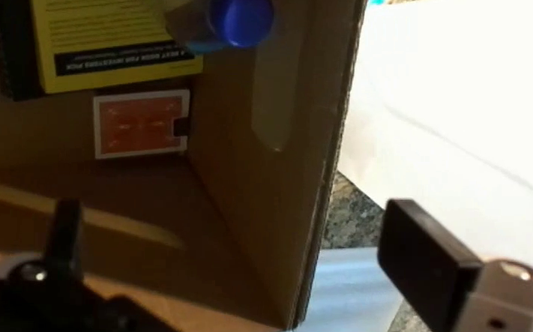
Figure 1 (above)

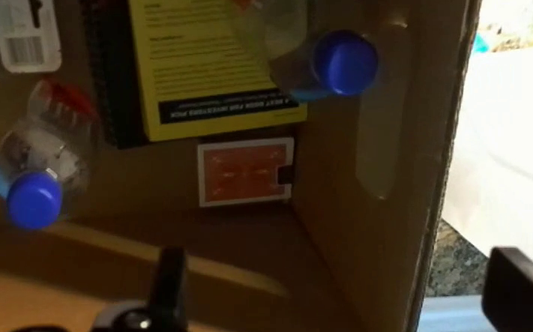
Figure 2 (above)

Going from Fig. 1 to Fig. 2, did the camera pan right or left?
left
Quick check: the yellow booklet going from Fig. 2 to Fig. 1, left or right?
left
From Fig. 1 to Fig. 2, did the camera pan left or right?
left
